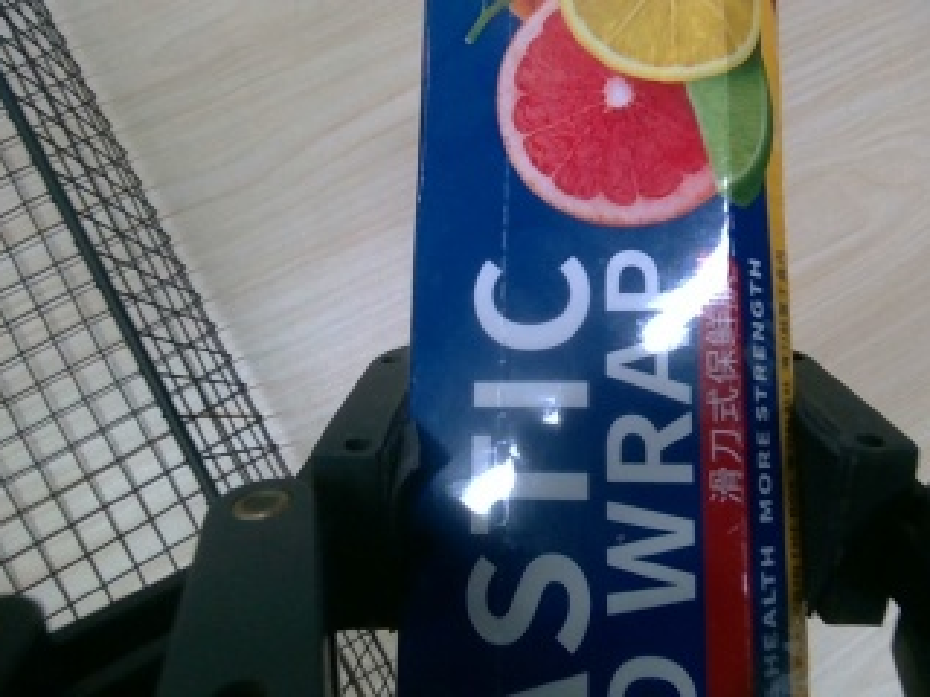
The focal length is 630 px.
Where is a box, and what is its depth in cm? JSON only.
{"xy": [605, 582], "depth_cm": 6.6}
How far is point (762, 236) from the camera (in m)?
0.070
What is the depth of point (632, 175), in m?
0.071
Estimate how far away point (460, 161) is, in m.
0.072
